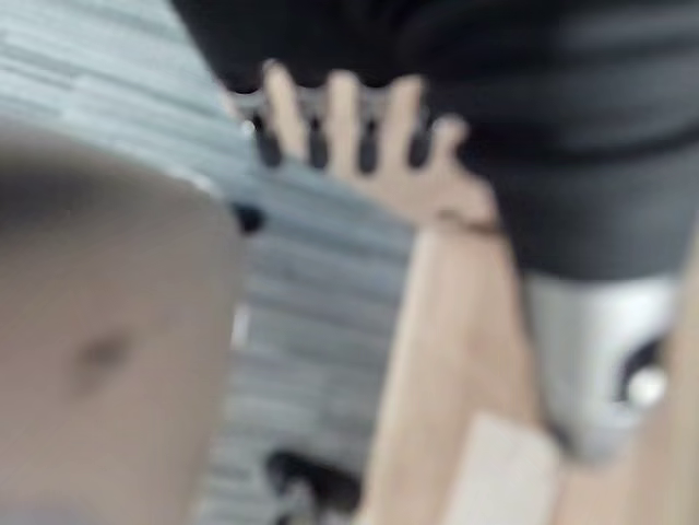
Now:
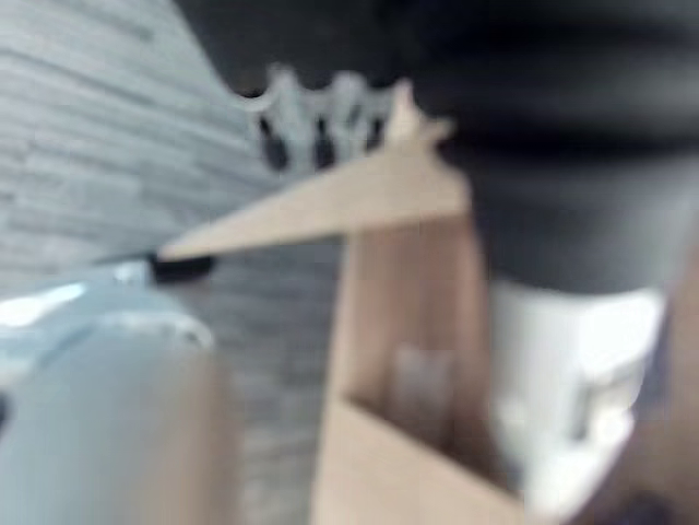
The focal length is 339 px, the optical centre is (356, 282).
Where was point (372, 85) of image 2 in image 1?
on the gripper
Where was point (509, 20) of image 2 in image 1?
on the gripper
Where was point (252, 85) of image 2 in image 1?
on the gripper
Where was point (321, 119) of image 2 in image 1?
on the gripper
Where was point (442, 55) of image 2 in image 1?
on the gripper
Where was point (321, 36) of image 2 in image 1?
on the gripper
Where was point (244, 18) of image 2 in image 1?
on the gripper
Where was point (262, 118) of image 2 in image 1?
on the gripper
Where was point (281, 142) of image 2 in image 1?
on the gripper
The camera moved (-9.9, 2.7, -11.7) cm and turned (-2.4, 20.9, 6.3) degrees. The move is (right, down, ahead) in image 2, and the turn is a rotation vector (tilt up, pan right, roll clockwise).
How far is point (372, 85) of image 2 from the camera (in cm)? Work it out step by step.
Same point in image 1: it moves with the camera, so can't triangulate
Depth ≈ 9.2 cm
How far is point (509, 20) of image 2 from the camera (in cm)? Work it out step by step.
Same point in image 1: it moves with the camera, so can't triangulate
Depth ≈ 5.4 cm
